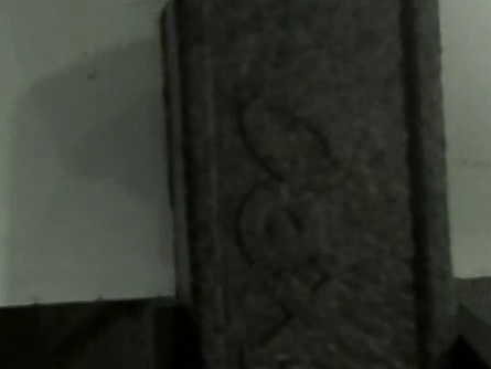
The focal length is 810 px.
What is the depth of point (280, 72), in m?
0.152
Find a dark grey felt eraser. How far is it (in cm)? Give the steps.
Position in the image: (305, 125)
Endpoints: (176, 248), (447, 233)
Span in the image = sqrt((447 - 176)^2 + (248 - 233)^2) = 271 px
True span: about 5.1 cm
Distance from the camera = focal length * true span / span in the image = 810 * 5.1 / 271 = 15.2 cm
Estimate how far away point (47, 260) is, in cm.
20.8
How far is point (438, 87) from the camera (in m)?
0.153
